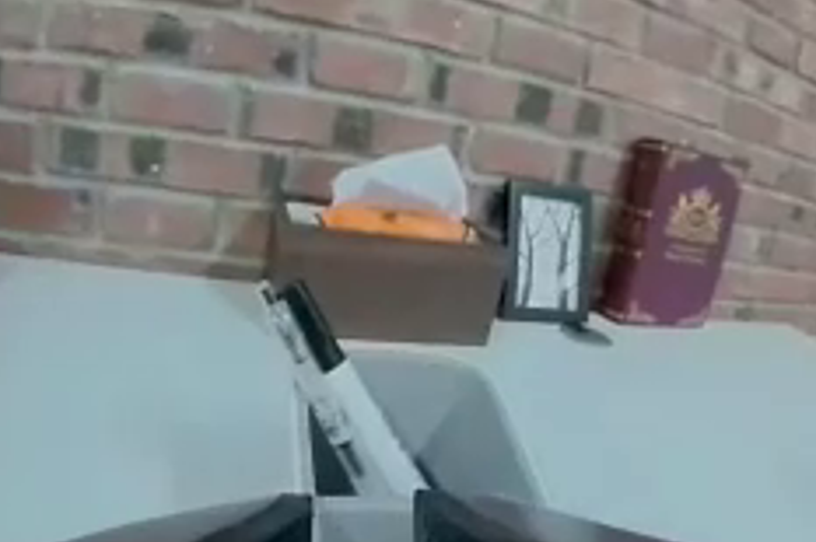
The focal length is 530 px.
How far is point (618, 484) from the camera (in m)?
0.311
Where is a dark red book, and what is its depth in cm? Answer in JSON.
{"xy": [670, 232], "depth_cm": 58.4}
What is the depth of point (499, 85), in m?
0.544
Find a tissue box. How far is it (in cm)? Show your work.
Position in the image: (383, 288)
Edge pixels: (267, 258), (498, 299)
Apparent size = sqrt((498 - 267)^2 + (299 - 258)^2) = 235 px
Actual size ≈ 20.5 cm
Depth = focal length * actual size / apparent size = 530 * 20.5 / 235 = 46.2 cm
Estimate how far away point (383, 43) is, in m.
0.504
